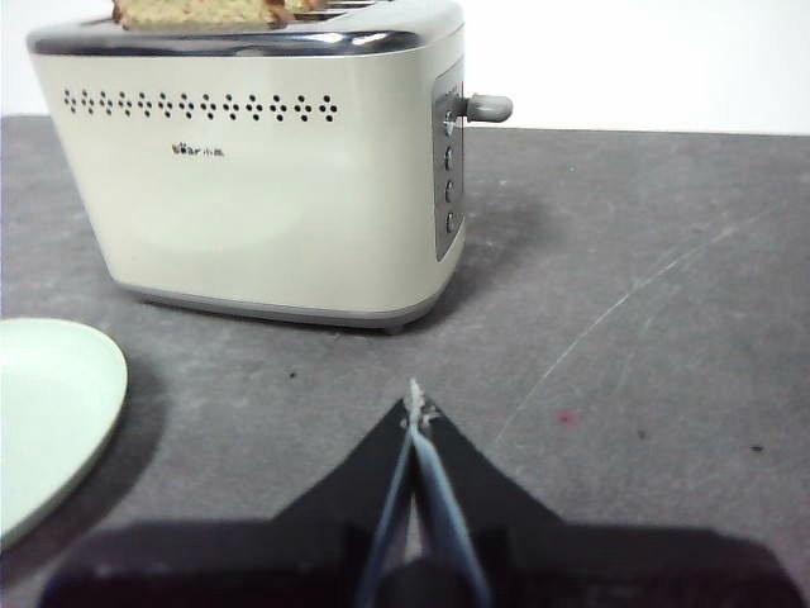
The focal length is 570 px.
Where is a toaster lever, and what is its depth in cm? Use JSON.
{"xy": [482, 108], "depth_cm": 35.4}
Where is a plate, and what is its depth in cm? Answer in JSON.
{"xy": [63, 373], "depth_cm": 33.4}
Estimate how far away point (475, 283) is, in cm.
41.7
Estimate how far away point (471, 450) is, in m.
0.10
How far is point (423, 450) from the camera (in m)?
0.11
